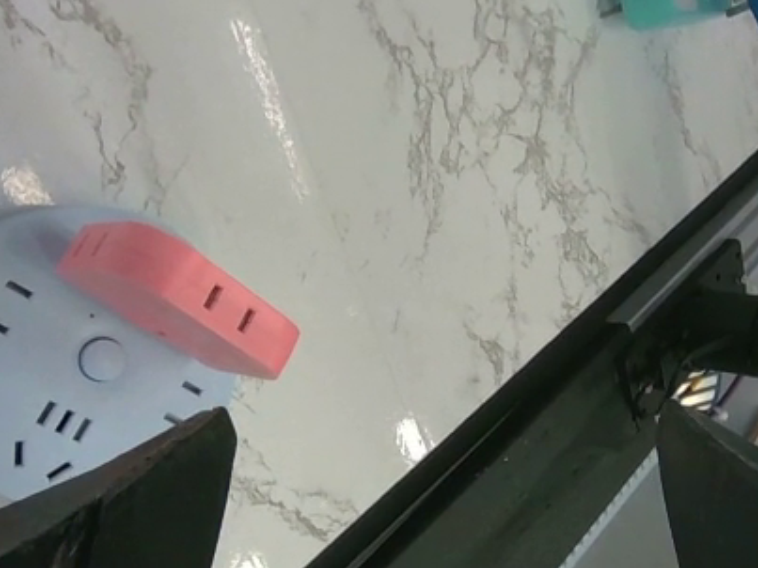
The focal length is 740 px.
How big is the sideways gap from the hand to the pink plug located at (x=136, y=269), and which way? Left 8.1 centimeters.
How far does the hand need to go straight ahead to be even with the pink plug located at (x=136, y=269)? ~5.5 centimeters.
